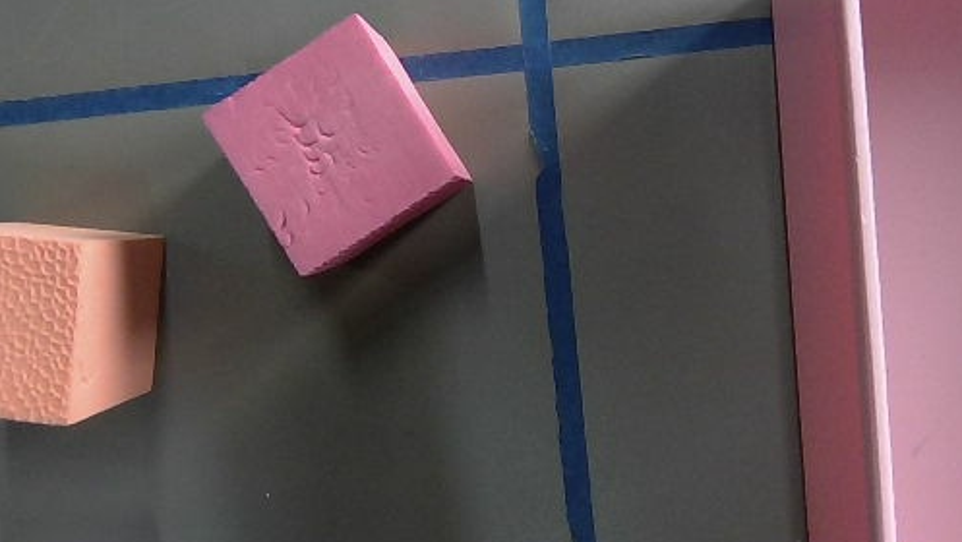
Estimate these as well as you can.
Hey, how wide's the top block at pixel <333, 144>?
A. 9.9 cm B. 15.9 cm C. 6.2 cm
C.
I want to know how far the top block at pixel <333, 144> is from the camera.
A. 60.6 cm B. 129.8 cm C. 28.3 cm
C.
